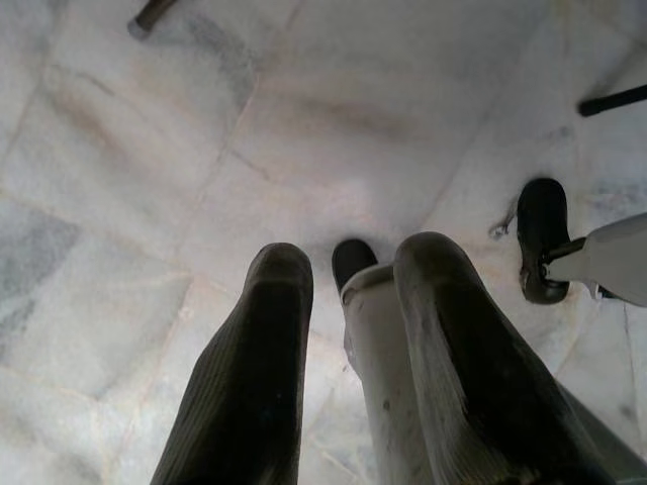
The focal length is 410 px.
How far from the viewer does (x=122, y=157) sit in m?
0.605

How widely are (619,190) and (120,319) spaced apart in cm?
80.7

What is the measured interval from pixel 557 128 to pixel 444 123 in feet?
0.586

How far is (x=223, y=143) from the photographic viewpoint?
60.8 cm

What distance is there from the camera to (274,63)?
0.600 m

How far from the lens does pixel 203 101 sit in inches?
23.68

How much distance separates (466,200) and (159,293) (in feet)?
1.619

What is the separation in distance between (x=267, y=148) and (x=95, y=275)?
326mm

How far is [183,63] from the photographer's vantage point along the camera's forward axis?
59.6 centimetres

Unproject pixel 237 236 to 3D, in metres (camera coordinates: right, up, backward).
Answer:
(-0.136, 0.009, -0.620)

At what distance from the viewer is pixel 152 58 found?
0.594 metres

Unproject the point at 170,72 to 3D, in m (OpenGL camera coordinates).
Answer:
(-0.230, 0.251, -0.596)

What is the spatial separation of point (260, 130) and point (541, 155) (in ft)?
1.420

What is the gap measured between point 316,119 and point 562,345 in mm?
534

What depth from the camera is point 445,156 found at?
621mm

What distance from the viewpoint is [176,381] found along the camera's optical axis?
0.640 metres

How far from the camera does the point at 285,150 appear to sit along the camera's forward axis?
0.612 meters

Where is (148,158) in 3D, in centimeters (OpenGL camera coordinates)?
(-26.7, 12.7, -60.6)
